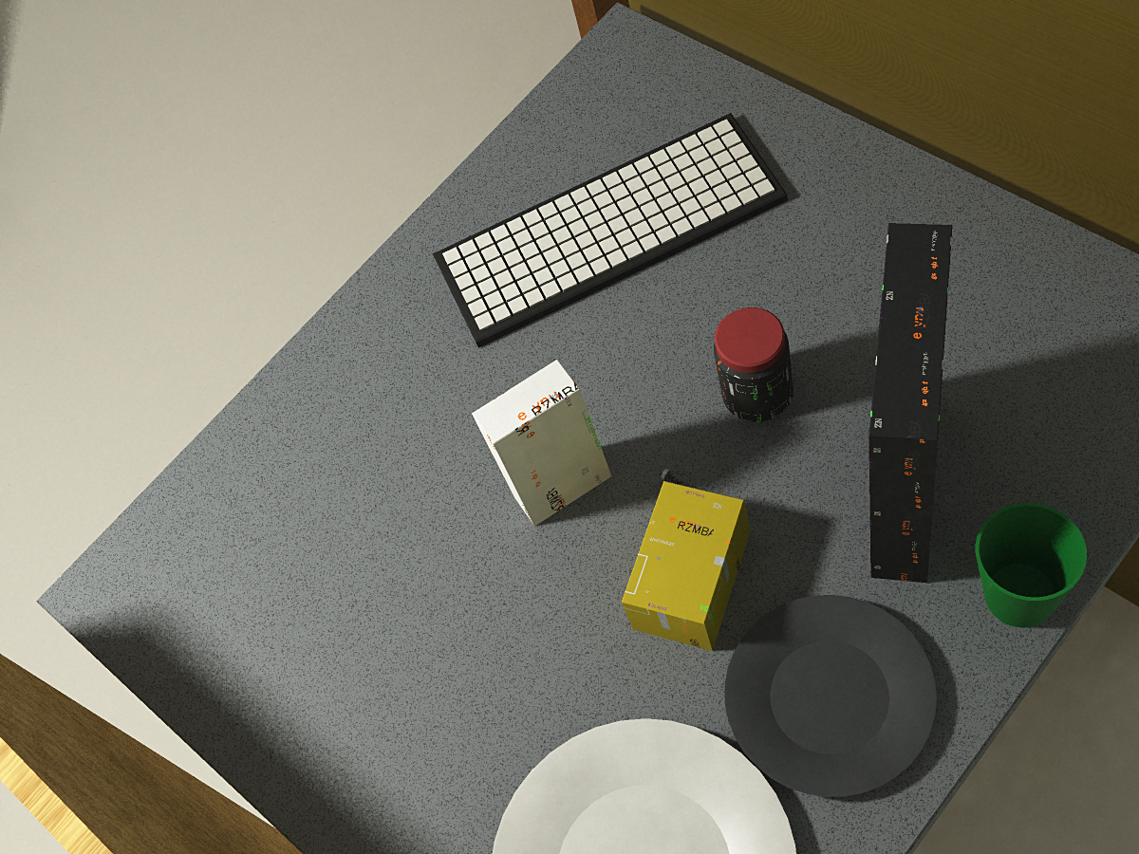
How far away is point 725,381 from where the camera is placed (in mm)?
1326

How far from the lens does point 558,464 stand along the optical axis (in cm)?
130.4

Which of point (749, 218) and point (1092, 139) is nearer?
point (1092, 139)

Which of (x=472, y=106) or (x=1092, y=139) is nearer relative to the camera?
(x=1092, y=139)

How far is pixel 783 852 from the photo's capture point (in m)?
1.163

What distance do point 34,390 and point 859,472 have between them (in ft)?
5.863

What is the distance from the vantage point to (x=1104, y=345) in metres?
1.343

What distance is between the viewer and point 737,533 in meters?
1.263

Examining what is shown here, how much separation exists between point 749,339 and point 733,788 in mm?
396

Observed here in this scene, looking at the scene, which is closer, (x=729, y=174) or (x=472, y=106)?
(x=729, y=174)

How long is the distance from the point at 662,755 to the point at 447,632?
239 millimetres

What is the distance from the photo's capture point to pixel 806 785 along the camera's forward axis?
3.896 ft

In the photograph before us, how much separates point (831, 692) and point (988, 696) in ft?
0.428

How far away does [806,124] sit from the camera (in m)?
1.535

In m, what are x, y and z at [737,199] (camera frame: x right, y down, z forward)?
(0.175, -0.237, 1.483)

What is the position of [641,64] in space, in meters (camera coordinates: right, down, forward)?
(0.081, -0.412, 1.620)

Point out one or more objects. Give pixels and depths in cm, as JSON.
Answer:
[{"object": "keyboard", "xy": [607, 229], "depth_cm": 149.7}, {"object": "box", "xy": [907, 399], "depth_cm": 105.0}]

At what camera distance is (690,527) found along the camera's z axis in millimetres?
1258
